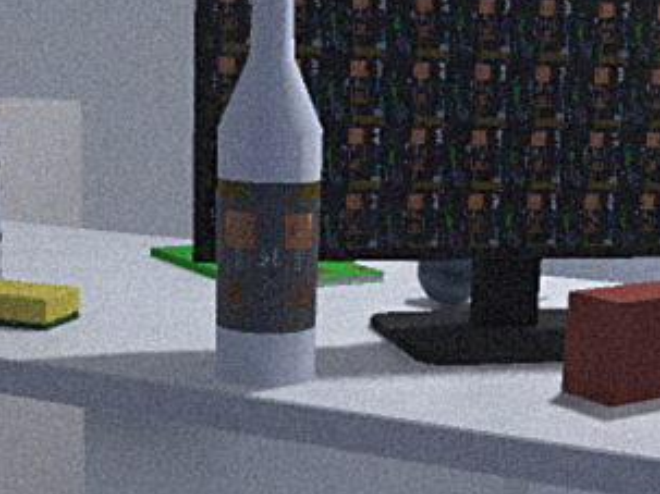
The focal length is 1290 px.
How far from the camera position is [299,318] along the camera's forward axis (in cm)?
94.8

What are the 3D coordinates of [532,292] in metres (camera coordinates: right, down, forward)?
(0.178, 0.040, 1.134)

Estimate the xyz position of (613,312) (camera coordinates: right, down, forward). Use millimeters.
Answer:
(201, 47, 914)

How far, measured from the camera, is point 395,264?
150.7cm

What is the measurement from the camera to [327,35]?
3.415 feet

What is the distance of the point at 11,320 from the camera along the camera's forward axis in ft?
3.648

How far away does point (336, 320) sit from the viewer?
1184 millimetres

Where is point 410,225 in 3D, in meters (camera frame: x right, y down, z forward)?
(0.068, -0.018, 1.084)

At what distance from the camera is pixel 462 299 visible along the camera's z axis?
4.125 ft

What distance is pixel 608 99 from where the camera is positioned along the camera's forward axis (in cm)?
111.2

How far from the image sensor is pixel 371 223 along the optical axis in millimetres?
1075

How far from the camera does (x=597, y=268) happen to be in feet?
7.730
